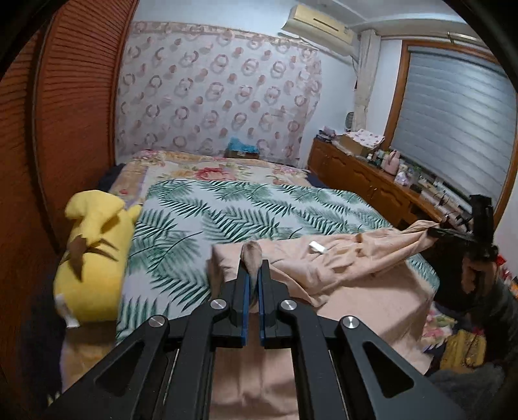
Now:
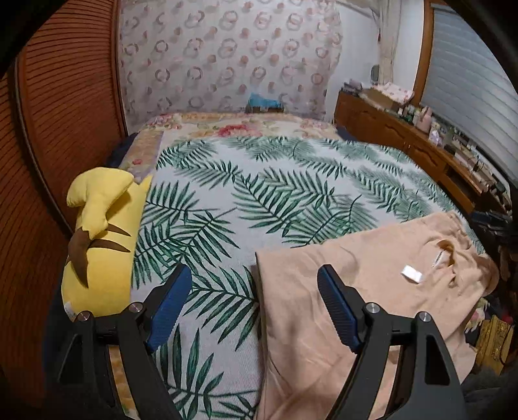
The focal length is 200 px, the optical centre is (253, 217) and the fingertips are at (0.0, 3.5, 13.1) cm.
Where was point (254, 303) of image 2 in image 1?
[209, 289]
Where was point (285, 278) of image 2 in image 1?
[229, 264]
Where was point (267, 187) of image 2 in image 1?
[227, 219]
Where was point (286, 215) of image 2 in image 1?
[237, 239]
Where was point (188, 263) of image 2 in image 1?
[166, 262]
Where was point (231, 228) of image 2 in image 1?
[197, 244]
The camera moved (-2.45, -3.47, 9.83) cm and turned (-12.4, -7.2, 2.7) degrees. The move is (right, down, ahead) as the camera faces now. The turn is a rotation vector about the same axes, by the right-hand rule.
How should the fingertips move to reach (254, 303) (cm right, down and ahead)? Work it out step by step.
In image 1: (209, 289)
Lens distortion: small
With the camera's turn undone = (209, 289) rotated by (12.4, 7.2, -2.7) degrees = (239, 243)
Parallax in y = 243 - 303 = -60 px
Pixels from centre = 243 - 217 = 26 px
Depth = (focal length * move down - pixels from centre * move ahead) / parallax = (200 * (-3.47) - 26 * 9.83) / (-60) = (-694 - 255.58) / (-60) = -949.58 / (-60) = 15.8 cm
Right of the camera ~ 0.1 cm
Down from the camera ~ 7.2 cm
From the fingertips = (right, down, depth) - fingertips = (0.1, 7.2, 15.8) - (0.0, 3.5, 13.1) = (0.1, 3.7, 2.7) cm
Between the fingers? no
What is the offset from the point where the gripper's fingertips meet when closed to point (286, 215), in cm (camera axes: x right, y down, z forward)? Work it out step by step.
In image 1: (237, 239)
Lens distortion: small
With the camera's turn undone = (237, 239) rotated by (12.4, 7.2, -2.7) degrees = (262, 196)
Parallax in x = 262 - 286 = -24 px
Pixels from centre = 262 - 253 = 9 px
Depth = (focal length * move right - pixels from centre * move ahead) / parallax = (200 * (-2.45) - 9 * 9.83) / (-24) = (-490 - 88.47) / (-24) = -578.47 / (-24) = 24.1 cm
Right of the camera = (x - centre x) * depth / focal length = (286 - 253) * 24.1 / 200 = 4.0 cm
Down from the camera = (y - centre y) * depth / focal length = (215 - 217) * 24.1 / 200 = -0.2 cm
From the fingertips = (right, down, depth) - fingertips = (4.0, -0.2, 24.1) - (0.0, 3.5, 13.1) = (4.0, -3.7, 11.0) cm
Between the fingers? no
